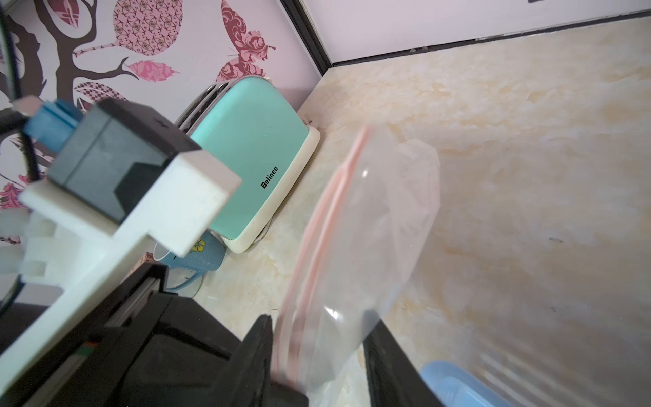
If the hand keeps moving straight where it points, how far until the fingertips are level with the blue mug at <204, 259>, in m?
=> About 0.265 meters along the axis.
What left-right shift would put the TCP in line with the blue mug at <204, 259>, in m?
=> It's 0.211 meters left.
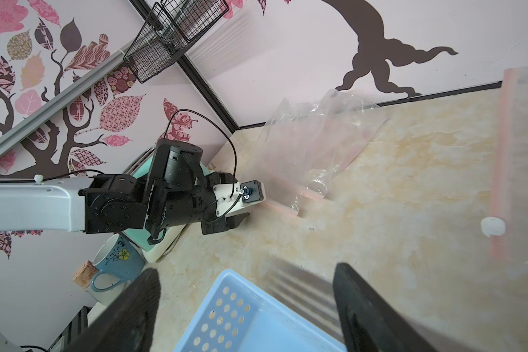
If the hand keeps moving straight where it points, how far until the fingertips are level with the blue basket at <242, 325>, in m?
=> About 0.117 meters along the axis.
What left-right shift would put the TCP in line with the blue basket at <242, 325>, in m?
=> It's 0.007 meters left.
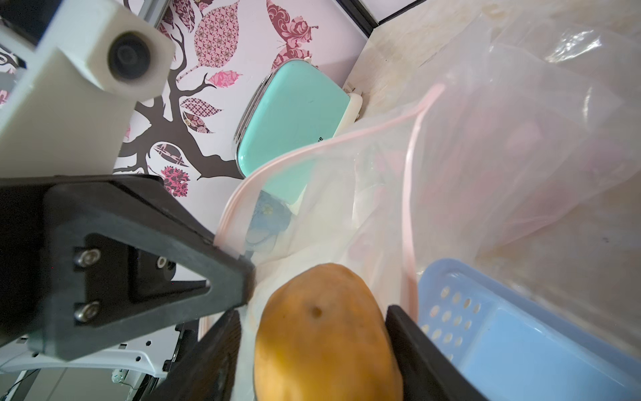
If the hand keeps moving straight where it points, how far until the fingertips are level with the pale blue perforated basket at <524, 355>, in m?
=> About 0.035 meters along the axis.
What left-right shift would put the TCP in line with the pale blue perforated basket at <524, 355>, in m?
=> It's 0.152 meters right.
